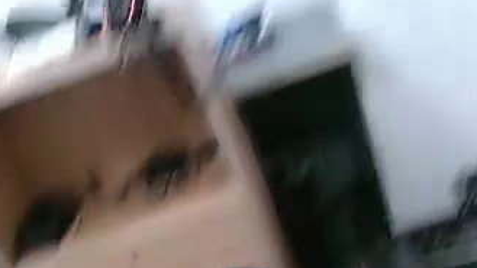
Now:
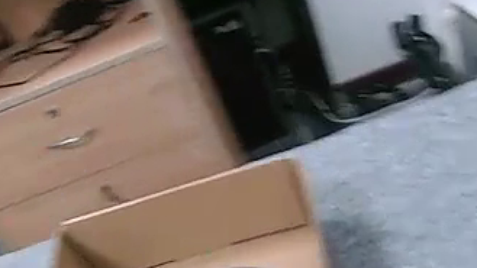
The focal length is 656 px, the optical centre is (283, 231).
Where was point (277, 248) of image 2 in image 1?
out of view
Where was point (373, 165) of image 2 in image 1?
out of view
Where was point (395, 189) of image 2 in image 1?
out of view
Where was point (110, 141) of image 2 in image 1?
out of view
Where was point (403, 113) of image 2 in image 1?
out of view
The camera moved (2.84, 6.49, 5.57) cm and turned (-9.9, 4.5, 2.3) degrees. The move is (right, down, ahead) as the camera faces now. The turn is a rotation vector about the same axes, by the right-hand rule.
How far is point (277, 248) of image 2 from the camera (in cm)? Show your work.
In image 1: out of view, so can't triangulate
Depth ≈ 49.6 cm
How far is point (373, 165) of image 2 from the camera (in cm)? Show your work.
In image 1: out of view, so can't triangulate
Depth ≈ 53.3 cm
